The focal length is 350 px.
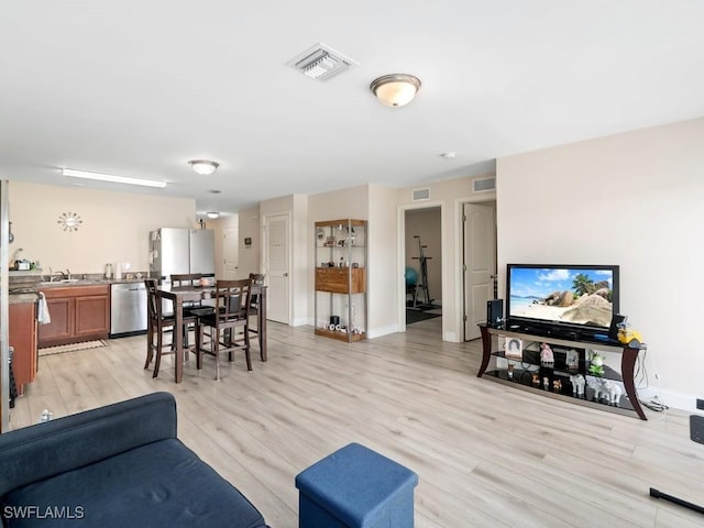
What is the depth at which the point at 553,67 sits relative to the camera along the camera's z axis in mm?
2104

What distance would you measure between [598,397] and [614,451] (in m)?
0.85

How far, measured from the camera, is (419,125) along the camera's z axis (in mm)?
3020

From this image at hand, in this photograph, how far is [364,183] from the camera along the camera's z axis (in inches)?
211

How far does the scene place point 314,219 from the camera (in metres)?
6.35

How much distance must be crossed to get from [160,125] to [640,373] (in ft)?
15.7

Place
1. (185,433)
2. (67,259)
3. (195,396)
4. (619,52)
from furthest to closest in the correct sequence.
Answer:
1. (67,259)
2. (195,396)
3. (185,433)
4. (619,52)

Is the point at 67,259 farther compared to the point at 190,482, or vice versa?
the point at 67,259

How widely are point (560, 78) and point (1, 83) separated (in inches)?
142

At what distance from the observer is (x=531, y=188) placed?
370 centimetres

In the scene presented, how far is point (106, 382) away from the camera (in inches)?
140

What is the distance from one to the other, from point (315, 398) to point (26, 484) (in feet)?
6.84

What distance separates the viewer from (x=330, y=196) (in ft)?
19.8

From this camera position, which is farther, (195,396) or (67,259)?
(67,259)

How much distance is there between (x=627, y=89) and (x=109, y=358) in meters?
5.85

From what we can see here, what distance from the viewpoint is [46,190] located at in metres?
5.39

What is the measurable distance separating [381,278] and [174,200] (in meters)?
4.25

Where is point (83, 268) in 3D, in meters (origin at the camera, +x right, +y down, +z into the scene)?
(-4.40, 0.08, 5.68)

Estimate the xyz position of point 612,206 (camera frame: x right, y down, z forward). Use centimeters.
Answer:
(241, -54, 321)

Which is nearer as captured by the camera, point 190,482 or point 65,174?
point 190,482

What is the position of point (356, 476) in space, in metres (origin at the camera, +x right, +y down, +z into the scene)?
(0.02, 0.83, 1.35)

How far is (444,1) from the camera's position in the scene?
1558 mm

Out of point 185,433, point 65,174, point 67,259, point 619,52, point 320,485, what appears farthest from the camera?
point 67,259
